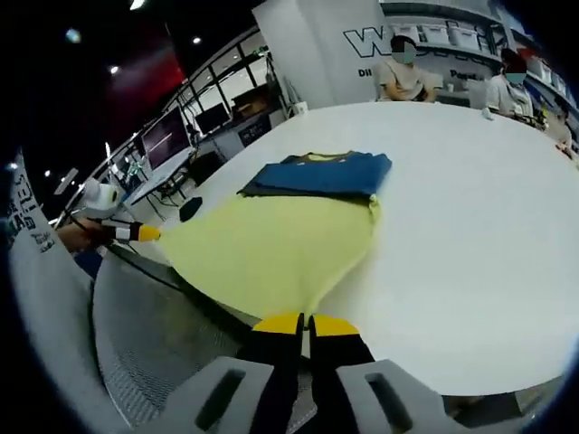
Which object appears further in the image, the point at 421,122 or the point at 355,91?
the point at 355,91

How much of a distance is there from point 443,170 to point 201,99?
17.982 feet

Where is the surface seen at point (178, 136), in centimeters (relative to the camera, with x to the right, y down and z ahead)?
(-56.1, -41.9, 68.2)

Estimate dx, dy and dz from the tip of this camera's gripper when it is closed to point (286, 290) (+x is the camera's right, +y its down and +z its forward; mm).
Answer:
(-25, 9, 59)

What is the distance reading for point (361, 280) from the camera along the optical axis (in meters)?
0.215

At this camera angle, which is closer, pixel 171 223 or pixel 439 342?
pixel 439 342

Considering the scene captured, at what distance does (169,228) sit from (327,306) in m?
0.559

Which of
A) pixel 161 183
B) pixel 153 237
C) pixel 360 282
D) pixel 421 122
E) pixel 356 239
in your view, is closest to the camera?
pixel 360 282

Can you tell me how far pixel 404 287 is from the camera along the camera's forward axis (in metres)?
0.188

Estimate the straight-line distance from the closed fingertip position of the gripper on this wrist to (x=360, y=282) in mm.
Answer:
106

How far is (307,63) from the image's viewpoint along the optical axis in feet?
6.149

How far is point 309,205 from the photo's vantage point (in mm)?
322

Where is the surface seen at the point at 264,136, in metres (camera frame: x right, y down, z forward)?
(-0.185, -0.474, 0.911)

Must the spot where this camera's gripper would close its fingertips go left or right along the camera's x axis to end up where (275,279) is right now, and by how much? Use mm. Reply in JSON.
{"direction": "left", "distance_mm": 38}

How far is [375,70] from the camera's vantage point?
3.385 ft

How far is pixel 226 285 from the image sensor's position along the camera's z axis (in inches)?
8.18

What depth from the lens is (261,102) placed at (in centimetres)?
223.5

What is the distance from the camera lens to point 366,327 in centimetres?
17.3

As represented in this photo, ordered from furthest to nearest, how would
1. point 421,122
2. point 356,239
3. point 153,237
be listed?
point 421,122, point 153,237, point 356,239

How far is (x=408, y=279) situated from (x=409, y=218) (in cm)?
10.4

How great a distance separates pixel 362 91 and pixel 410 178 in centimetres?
261.5

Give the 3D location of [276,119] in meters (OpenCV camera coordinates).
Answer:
(-0.340, -1.550, 2.429)

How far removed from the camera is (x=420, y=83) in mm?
1001

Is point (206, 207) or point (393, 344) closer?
point (393, 344)

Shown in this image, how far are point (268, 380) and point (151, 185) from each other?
2.887 feet

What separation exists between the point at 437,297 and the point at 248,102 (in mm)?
4118

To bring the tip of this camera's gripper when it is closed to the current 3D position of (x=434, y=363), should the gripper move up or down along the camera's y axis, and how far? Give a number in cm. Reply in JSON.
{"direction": "down", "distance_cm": 7.7}
